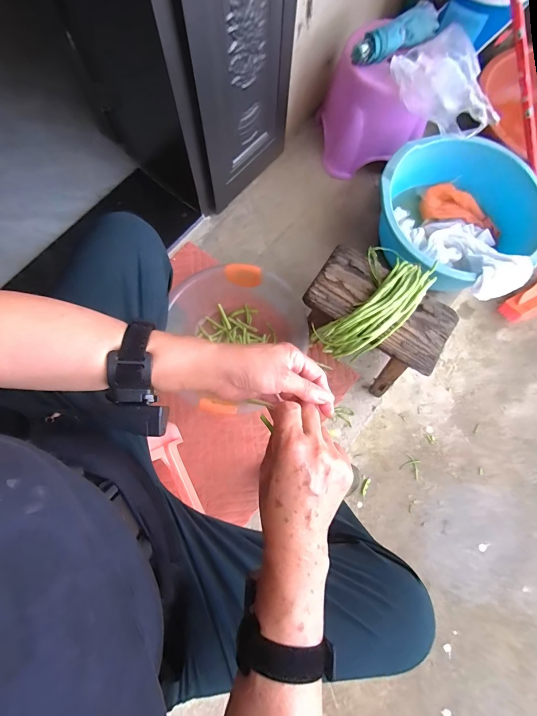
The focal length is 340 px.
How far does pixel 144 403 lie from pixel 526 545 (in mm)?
918

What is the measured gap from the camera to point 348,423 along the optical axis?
0.783 meters

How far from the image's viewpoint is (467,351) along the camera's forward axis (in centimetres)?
85.9

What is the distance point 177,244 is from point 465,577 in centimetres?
100.1

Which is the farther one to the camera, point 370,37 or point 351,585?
point 370,37

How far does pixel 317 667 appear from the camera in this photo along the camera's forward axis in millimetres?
237

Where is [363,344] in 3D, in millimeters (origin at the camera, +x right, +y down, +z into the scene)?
(173, -26, 618)

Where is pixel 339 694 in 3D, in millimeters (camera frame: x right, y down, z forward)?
(154, 727, 729)

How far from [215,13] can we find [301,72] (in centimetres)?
31.2

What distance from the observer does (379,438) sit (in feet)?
2.742

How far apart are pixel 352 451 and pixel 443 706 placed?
53.7 cm

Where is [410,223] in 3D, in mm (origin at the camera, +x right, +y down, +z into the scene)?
(331, -314, 788)

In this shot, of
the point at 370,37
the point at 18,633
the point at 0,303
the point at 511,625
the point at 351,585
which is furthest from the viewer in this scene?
the point at 511,625

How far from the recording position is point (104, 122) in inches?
27.95

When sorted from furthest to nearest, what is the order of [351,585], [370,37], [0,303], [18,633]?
1. [370,37]
2. [351,585]
3. [0,303]
4. [18,633]

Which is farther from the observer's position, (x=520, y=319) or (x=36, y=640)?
(x=520, y=319)

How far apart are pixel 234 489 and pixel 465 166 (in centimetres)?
85.9

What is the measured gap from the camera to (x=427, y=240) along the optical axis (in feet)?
2.498

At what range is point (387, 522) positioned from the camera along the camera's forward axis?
79.9 cm

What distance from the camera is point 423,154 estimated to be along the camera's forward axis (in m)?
0.698

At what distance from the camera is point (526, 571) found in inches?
29.52

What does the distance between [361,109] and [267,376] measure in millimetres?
688

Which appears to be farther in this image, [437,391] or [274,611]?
[437,391]
